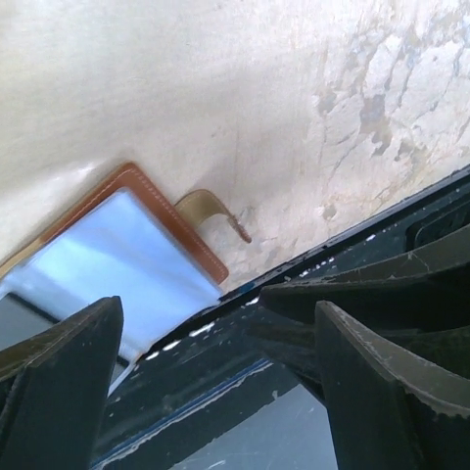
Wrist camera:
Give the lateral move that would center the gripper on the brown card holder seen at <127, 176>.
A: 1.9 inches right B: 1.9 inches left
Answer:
B
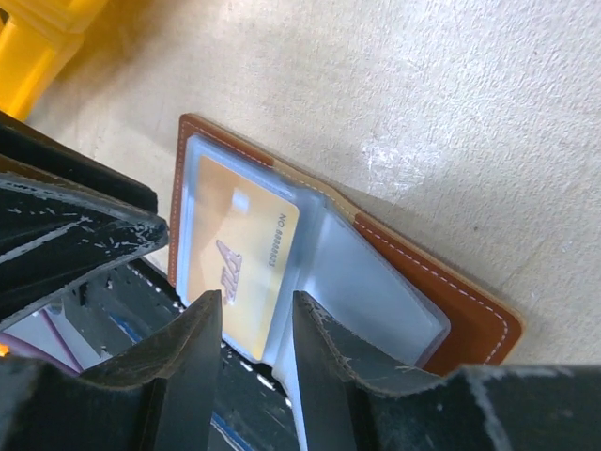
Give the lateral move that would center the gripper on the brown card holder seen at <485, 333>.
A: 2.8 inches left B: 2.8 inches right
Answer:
B
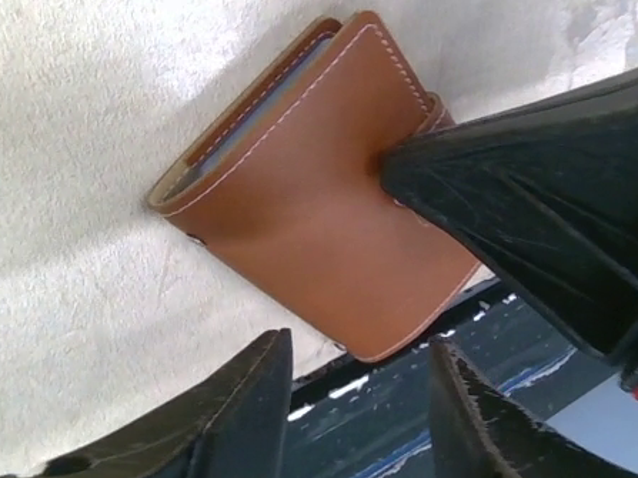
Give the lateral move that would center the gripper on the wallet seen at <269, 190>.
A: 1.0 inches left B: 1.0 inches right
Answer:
A
